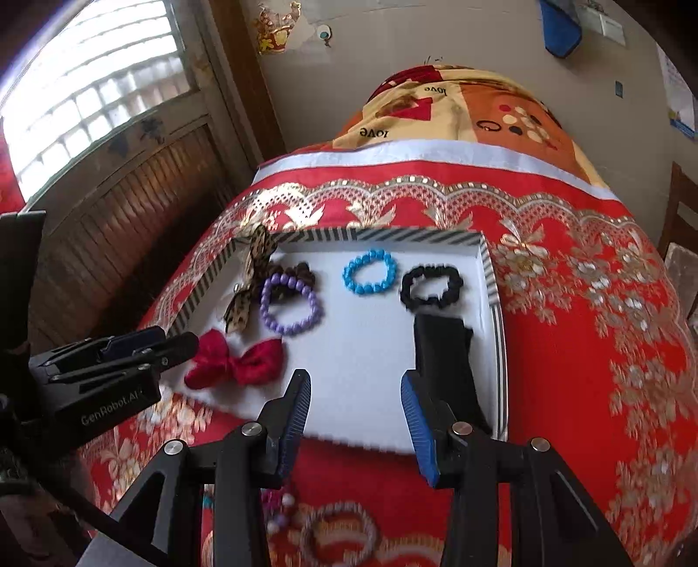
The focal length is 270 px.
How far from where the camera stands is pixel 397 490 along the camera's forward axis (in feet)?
0.525

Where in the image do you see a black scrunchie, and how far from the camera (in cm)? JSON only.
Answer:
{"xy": [431, 281], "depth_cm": 27.4}

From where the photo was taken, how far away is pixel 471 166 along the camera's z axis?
0.335 meters

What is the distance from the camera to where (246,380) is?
21.7cm

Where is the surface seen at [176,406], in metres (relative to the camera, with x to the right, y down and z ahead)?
(-0.189, 0.105, 0.234)

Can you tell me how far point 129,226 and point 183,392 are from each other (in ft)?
1.287

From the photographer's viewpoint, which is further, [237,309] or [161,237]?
[161,237]

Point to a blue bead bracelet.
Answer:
(370,271)

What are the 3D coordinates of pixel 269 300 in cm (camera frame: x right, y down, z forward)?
(-8.8, -1.0, 28.2)

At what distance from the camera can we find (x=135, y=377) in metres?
0.088

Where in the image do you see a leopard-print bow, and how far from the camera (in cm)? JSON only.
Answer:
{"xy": [248, 279], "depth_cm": 30.3}

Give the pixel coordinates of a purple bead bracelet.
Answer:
(289, 300)

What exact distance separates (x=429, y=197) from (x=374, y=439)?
308 mm

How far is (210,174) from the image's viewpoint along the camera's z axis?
55.5cm

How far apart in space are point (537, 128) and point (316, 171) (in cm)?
44.9

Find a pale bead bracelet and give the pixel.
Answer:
(338, 536)

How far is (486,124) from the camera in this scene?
0.372 meters

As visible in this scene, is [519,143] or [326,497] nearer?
[326,497]

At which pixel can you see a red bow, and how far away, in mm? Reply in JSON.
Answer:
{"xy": [237, 363], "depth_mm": 230}

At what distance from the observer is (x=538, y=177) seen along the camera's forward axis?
0.301m

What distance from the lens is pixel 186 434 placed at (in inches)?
8.34

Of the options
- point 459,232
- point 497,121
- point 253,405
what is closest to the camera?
point 253,405

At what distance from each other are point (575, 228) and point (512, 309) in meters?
0.198
